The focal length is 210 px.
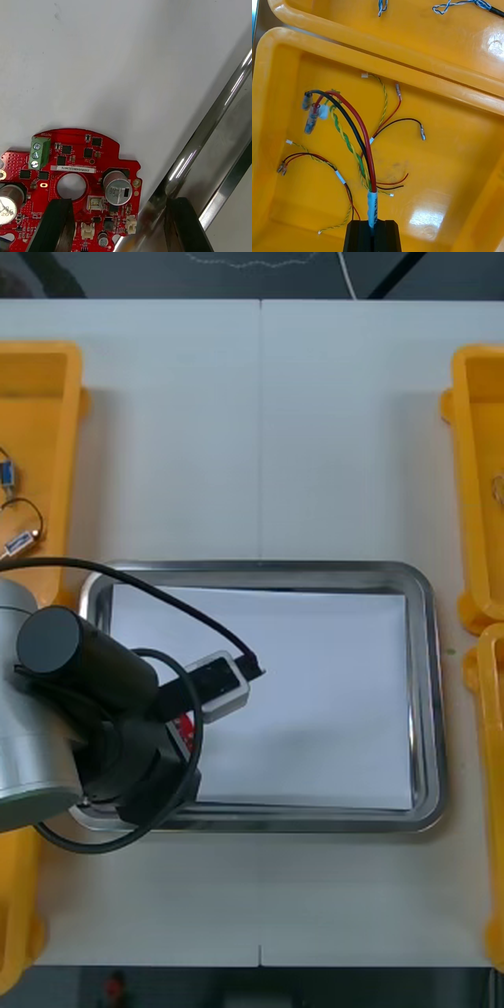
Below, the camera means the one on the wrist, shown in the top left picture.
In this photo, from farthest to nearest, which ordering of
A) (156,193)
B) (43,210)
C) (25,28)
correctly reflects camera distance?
(156,193), (43,210), (25,28)

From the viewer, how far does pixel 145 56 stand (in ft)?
0.41

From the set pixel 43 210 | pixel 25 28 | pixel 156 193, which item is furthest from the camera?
pixel 156 193

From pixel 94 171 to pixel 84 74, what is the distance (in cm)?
6.1

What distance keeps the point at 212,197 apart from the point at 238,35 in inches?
4.18

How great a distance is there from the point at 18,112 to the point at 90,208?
2.95 inches

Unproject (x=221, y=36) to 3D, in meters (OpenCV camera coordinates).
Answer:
(0.063, -0.059, 0.132)

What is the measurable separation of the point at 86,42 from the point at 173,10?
5.8 cm

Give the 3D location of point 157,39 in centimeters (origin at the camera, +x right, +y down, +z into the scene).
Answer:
(2.0, -5.4, 12.5)

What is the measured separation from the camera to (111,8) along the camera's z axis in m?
0.12

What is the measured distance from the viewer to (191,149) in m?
0.15

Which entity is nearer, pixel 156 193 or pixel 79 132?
pixel 79 132

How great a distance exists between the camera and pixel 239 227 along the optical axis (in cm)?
18.0

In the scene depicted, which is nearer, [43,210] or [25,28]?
[25,28]

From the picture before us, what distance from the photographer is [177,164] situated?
0.15m

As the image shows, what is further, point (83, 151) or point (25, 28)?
point (83, 151)

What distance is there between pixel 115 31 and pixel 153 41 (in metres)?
0.02

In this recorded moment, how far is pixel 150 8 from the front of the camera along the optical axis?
11.9 centimetres

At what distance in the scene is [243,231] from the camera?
0.597ft

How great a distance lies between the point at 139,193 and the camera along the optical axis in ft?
0.47

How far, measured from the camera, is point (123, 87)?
0.422 feet

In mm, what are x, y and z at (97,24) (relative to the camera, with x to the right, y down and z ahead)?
(-17, -60, 116)

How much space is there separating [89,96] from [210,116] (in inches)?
3.31
